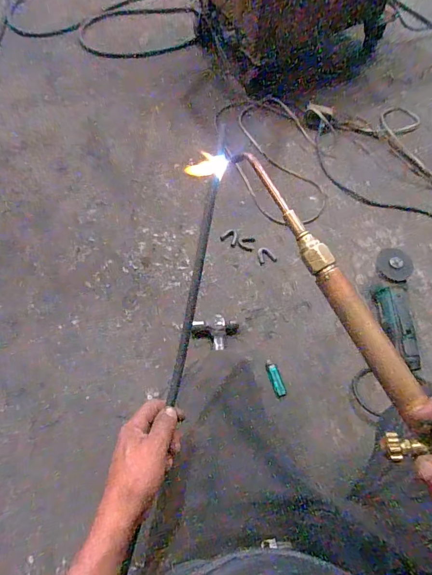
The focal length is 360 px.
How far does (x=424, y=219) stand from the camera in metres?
1.014

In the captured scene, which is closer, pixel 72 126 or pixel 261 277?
pixel 261 277

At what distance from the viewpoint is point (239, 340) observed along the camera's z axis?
83.5 cm

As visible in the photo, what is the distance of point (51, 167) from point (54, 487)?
2.786 ft

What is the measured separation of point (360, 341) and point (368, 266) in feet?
2.252

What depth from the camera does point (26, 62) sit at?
129.0 centimetres

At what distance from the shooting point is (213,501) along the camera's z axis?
1.600ft

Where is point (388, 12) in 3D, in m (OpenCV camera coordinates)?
(0.594, -0.945, 1.223)

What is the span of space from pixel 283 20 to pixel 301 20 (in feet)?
0.182

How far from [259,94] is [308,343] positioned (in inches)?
32.68

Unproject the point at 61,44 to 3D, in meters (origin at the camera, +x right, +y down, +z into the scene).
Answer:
(-0.569, -0.899, 1.315)

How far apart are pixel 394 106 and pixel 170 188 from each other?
0.856m

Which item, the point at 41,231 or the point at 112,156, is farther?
the point at 112,156

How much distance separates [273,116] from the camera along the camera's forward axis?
3.791 feet

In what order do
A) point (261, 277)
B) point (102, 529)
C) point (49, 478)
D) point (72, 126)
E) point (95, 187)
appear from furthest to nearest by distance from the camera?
point (72, 126)
point (95, 187)
point (261, 277)
point (49, 478)
point (102, 529)

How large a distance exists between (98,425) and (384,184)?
103.1cm

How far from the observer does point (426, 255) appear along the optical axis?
3.195 feet

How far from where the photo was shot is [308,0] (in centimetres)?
106.6

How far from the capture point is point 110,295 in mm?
888

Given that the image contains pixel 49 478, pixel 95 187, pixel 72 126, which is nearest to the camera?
pixel 49 478

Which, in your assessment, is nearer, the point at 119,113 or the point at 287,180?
the point at 287,180

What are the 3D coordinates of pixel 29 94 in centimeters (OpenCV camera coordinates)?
(-63.5, -65.8, 121.2)

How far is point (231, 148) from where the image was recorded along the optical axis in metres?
1.107
